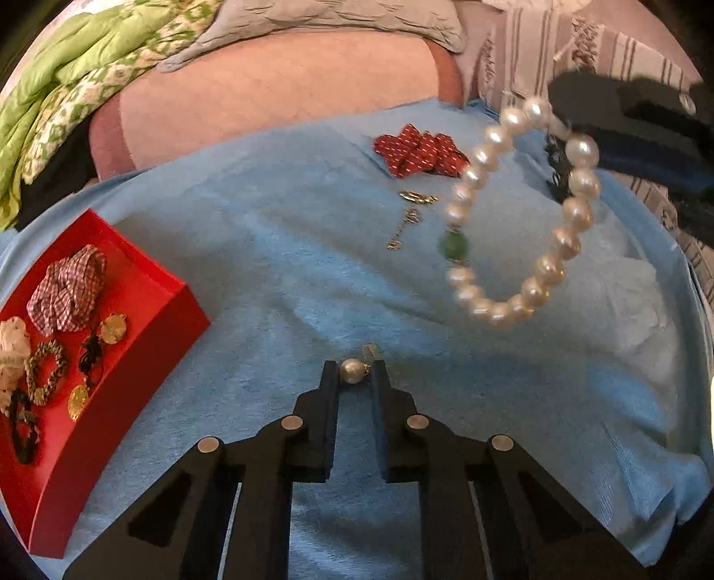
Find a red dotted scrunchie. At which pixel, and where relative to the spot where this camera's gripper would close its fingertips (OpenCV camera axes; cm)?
[420, 152], offset (6.2, -17.4, 9.9)

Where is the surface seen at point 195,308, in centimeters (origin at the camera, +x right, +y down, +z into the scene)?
(-8.6, 0.6, 13.0)

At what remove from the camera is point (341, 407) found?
0.392ft

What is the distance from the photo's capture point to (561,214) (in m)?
0.221

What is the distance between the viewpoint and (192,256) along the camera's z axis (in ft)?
0.590

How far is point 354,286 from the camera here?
0.534 ft

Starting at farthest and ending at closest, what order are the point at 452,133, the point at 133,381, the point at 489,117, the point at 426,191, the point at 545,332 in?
1. the point at 489,117
2. the point at 452,133
3. the point at 426,191
4. the point at 545,332
5. the point at 133,381

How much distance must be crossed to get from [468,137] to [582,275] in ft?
0.918

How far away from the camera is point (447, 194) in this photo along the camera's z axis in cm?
23.1

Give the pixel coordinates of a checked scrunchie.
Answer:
(67, 297)

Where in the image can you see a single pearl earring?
[351,370]

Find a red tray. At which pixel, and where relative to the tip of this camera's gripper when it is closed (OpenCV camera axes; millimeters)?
(147,330), offset (-99, -19, -27)

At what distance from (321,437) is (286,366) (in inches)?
2.47

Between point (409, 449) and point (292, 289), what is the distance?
0.116 meters

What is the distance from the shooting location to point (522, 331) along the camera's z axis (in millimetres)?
143

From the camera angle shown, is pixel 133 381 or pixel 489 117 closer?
pixel 133 381

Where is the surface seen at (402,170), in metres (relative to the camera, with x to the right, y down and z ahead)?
(0.045, -0.122, 0.240)

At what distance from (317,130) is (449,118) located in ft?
0.798

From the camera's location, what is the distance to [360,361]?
133 millimetres

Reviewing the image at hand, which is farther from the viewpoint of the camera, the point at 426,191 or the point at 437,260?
the point at 426,191

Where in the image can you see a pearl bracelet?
(513, 219)

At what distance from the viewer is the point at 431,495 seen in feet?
0.168
